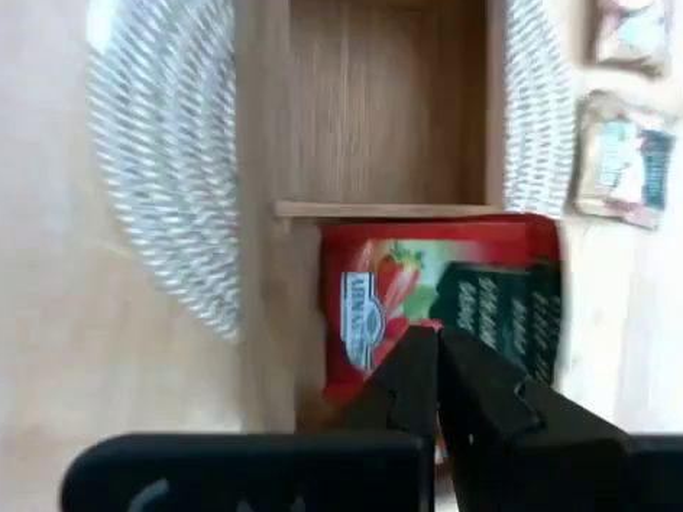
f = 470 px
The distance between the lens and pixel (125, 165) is 16.7 centimetres.
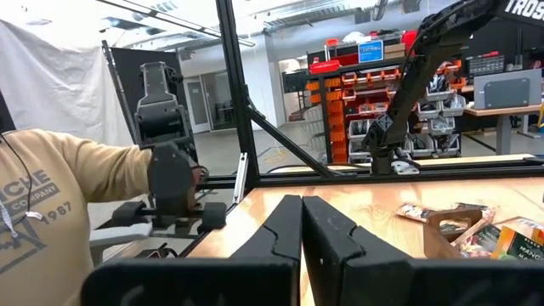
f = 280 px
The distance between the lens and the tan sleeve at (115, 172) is 48.4 centimetres.
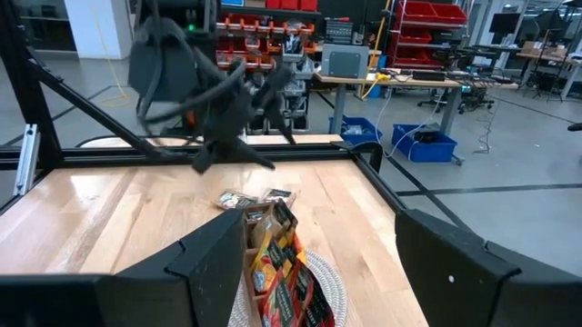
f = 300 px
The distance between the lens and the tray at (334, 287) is 41.4 centimetres.
